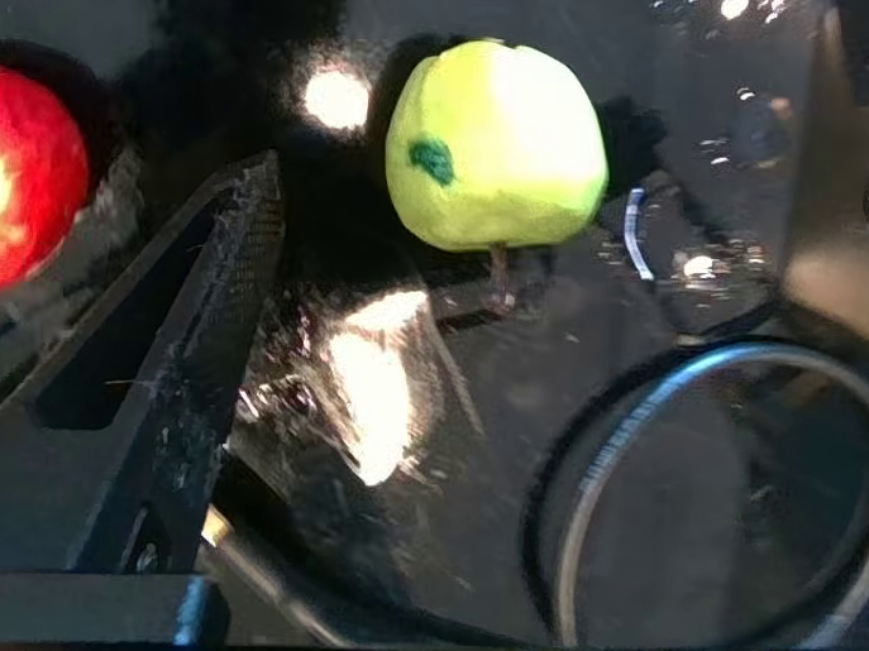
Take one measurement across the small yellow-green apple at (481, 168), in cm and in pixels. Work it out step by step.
Real size ≈ 3.5 cm
Edges: (422, 240), (567, 67)
Apparent size = √((567 - 422)² + (240 - 67)²) = 226 px
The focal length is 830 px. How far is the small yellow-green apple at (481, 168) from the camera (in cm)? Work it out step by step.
Depth = focal length × real size / apparent size = 830 × 3.5 / 226 = 12.9 cm
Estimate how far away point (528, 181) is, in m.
0.12
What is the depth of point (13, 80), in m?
0.11
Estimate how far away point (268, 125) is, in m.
0.14
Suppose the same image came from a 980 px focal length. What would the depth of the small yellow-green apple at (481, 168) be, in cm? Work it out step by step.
Depth = focal length × real size / apparent size = 980 × 3.5 / 226 = 15.2 cm
